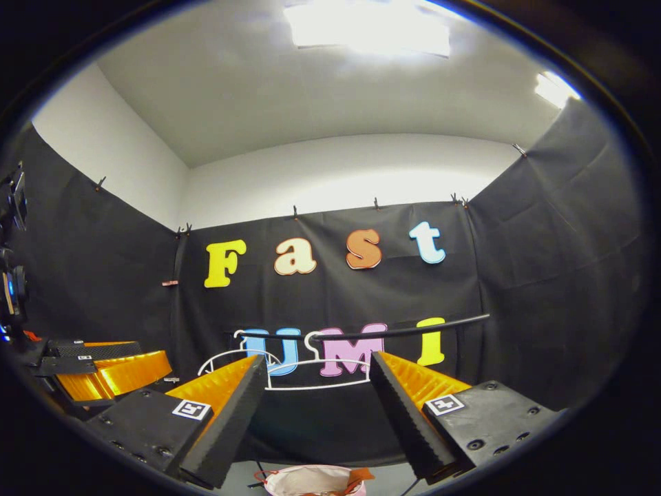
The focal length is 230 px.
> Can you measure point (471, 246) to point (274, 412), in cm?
Approximately 150 centimetres
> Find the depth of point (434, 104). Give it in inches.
Approximately 68 inches
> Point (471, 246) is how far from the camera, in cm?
Approximately 112 centimetres
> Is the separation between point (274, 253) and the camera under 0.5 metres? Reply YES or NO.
NO
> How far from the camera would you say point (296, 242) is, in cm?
Approximately 120 centimetres
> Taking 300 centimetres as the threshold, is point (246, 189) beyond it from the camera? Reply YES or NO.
NO
